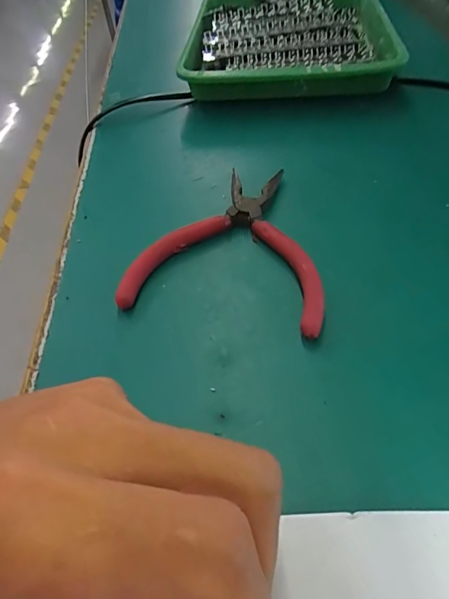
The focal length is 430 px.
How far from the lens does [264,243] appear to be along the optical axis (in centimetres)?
22.4

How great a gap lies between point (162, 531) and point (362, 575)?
0.252ft

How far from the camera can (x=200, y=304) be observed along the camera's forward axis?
207mm

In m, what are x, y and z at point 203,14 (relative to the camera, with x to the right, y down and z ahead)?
(-0.018, -0.254, 0.381)

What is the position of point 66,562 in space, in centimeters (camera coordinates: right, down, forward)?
(-2.9, 4.8, 7.8)

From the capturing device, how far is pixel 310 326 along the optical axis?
0.181m

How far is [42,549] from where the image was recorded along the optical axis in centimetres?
7.8

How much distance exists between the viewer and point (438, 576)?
124 millimetres

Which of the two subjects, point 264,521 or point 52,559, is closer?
point 52,559

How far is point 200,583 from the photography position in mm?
79

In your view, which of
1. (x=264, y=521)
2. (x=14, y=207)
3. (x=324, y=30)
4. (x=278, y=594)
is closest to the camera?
(x=264, y=521)

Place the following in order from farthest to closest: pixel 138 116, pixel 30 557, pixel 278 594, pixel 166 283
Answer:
pixel 138 116, pixel 166 283, pixel 278 594, pixel 30 557

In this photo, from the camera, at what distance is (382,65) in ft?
0.950

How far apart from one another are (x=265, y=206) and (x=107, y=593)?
19.8 centimetres

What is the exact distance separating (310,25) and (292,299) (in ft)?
0.942

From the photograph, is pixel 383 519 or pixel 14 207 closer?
pixel 383 519

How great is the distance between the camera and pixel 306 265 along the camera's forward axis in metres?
0.200

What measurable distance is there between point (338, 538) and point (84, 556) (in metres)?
0.083

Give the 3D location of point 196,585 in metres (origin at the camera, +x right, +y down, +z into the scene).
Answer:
(-0.005, 0.053, 0.079)

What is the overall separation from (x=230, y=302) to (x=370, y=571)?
0.118 m

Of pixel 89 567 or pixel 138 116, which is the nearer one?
pixel 89 567

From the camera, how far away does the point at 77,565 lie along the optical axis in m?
0.078

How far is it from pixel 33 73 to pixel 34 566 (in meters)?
2.748
